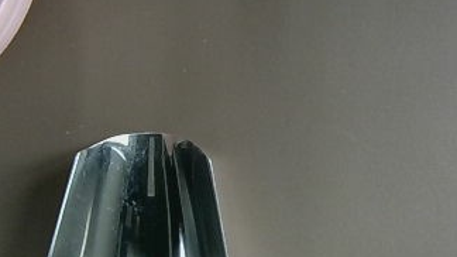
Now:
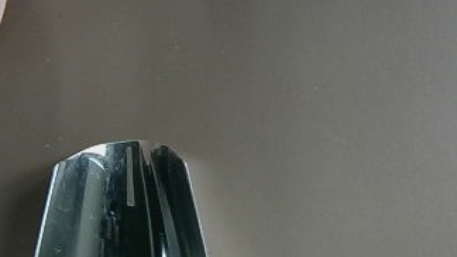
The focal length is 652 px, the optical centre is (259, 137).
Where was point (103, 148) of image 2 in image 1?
[125, 139]
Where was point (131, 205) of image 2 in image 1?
[151, 196]
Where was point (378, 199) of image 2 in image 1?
[401, 208]
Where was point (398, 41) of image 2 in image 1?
[431, 49]
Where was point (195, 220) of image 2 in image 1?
[216, 218]
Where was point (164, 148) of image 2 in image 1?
[188, 143]
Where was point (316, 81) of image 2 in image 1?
[345, 84]
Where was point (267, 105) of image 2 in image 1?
[294, 105]
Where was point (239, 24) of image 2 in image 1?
[270, 21]
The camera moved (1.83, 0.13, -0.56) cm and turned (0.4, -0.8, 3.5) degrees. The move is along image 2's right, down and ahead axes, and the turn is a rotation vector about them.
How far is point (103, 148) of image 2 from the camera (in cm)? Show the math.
Match in image 1: (125, 139)
Lens distortion: small
Without the rotation = (125, 139) rotated by (-0.4, 0.8, -3.5) degrees = (135, 151)
Disparity in x = 135 - 103 = 32 px
Pixels from centre = 135 - 259 = -124 px
Depth = (focal length * move right - pixels from centre * move ahead) / disparity = (652 * 1.83 - (-124) * (-0.56)) / 32 = (1193.16 - 69.44) / 32 = 1123.72 / 32 = 35.1 cm
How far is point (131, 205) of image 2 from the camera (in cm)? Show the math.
Match in image 1: (151, 196)
Lens distortion: small
Without the rotation = (151, 196) rotated by (-0.4, 0.8, -3.5) degrees = (164, 207)
Disparity in x = 164 - 131 = 33 px
Pixels from centre = 164 - 259 = -95 px
Depth = (focal length * move right - pixels from centre * move ahead) / disparity = (652 * 1.83 - (-95) * (-0.56)) / 33 = (1193.16 - 53.2) / 33 = 1139.96 / 33 = 34.5 cm
